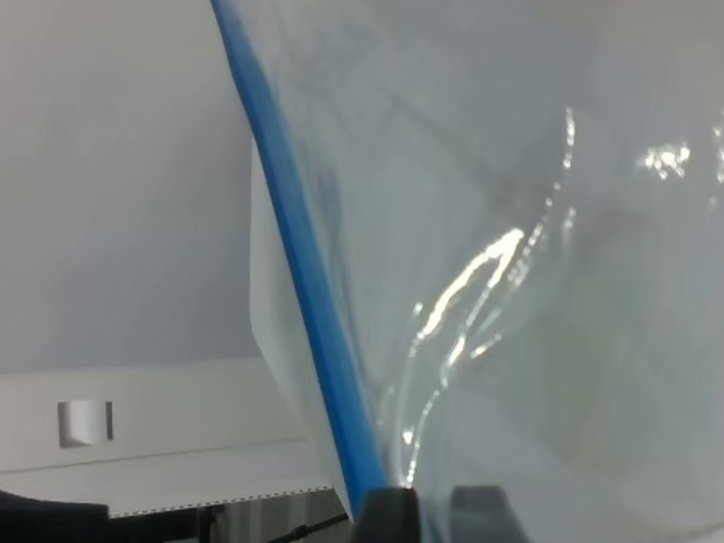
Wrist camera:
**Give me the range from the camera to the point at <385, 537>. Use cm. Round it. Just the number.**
10

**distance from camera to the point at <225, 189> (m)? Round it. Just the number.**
0.91

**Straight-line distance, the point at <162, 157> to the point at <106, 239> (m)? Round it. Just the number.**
0.10

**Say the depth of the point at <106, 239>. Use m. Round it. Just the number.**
0.92

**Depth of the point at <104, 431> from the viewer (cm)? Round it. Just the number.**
149

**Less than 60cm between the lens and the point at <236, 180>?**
no

